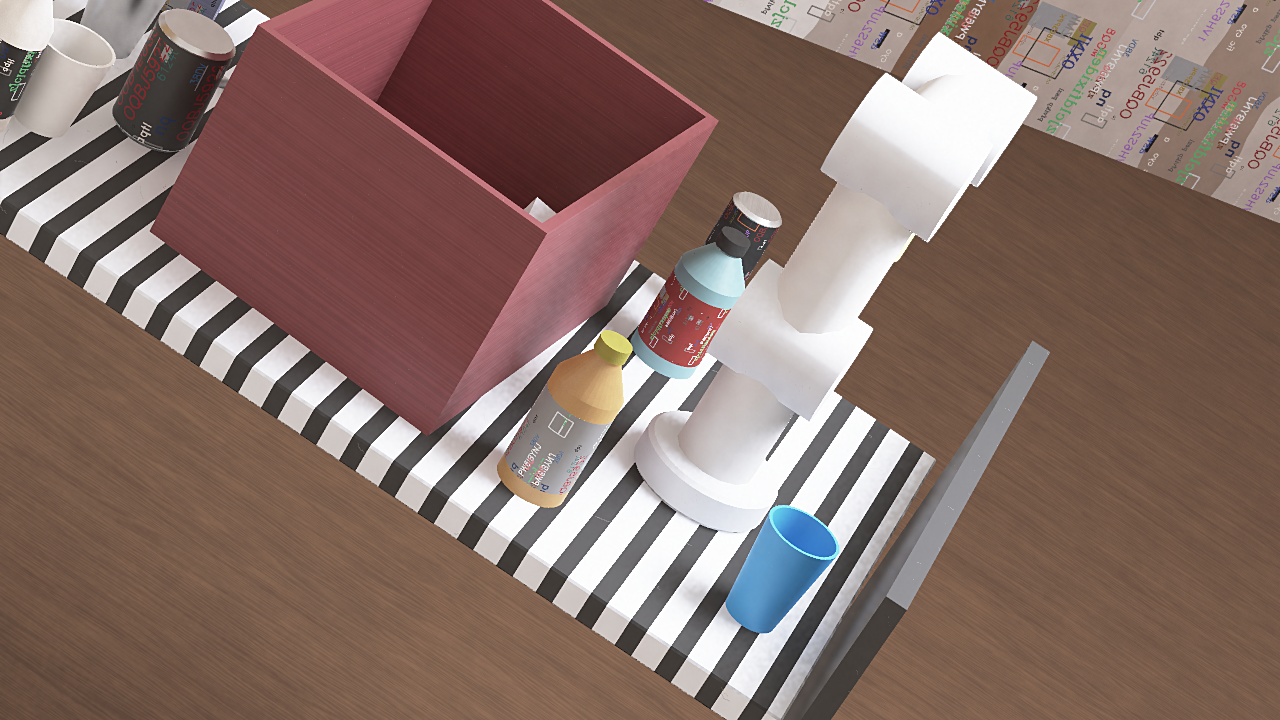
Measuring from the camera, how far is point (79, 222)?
2923mm

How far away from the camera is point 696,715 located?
435.6 cm

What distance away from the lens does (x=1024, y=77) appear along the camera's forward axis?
649.7 centimetres

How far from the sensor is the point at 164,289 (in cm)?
290.4

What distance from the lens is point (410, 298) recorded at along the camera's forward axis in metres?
2.892

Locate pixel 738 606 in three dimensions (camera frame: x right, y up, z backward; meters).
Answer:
(0.083, -0.208, -2.929)

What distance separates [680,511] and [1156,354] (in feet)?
10.149

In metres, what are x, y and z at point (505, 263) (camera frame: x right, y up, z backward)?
(-0.110, 0.079, -2.849)

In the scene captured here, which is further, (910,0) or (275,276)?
(910,0)

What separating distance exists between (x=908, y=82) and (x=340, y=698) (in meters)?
1.230

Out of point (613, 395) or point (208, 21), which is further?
point (208, 21)

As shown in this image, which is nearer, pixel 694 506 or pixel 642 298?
pixel 694 506

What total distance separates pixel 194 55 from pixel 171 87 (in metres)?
0.038

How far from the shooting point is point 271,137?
289.6 centimetres

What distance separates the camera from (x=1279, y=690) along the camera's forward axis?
520.7cm

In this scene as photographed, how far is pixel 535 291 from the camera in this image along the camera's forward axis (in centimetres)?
293.7

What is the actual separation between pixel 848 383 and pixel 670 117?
216.5 centimetres
